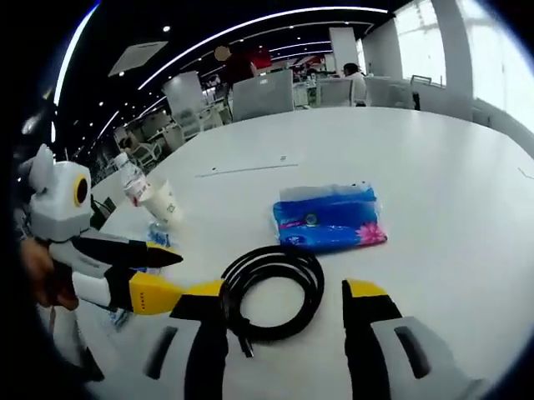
A time-of-flight sensor at the camera times light round trips. Which gives the shorter round trip: the white power strip or the paper cup? -> The paper cup.
Does reaching the white power strip with the camera take a longer move than reaching the bottle at pixel (133, 182)? -> Yes.
Pulling the paper cup toward the side edge of the photo it's closest to: left or right? -> Left.
To push the blue tissue pack toward the paper cup, which side of the blue tissue pack does my hand go on, left or right, from the camera's view? -> Right.
To push the white power strip away from the blue tissue pack, should I put my hand on the left or right side of the white power strip, as seen from the camera? -> Right.
Scanning the image left to right, which of the white power strip or the bottle at pixel (133, 182) would the arm reach last? -> The white power strip.
